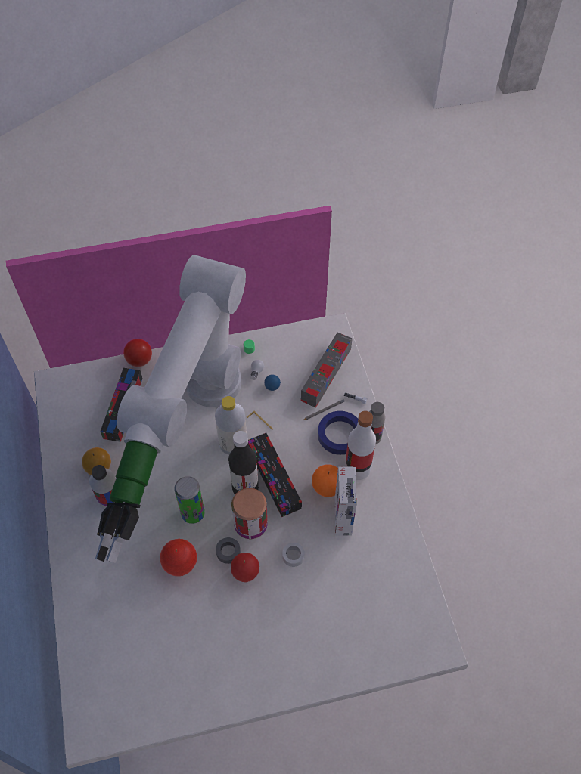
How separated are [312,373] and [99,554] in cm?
66.1

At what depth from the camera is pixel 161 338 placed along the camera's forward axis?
7.783ft

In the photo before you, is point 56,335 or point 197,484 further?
point 56,335

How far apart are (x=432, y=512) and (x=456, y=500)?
0.325 ft

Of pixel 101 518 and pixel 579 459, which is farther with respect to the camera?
pixel 579 459

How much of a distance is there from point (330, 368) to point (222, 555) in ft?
1.723

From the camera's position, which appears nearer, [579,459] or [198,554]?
[198,554]

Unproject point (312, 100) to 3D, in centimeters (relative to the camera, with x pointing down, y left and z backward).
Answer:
(-139.7, -10.5, -398.4)

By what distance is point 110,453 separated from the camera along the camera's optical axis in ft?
6.251

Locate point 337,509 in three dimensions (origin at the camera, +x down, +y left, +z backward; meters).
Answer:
(0.257, -0.099, -1.709)

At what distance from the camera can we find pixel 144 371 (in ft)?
6.664

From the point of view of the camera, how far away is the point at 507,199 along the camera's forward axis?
361.9 cm

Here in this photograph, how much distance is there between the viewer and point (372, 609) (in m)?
1.705

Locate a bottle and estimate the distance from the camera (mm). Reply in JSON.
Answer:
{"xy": [243, 464], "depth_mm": 1715}

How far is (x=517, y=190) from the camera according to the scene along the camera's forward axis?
3.650m

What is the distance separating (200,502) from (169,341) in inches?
13.82

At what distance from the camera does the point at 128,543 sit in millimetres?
1784

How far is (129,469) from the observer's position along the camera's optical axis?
65.12 inches
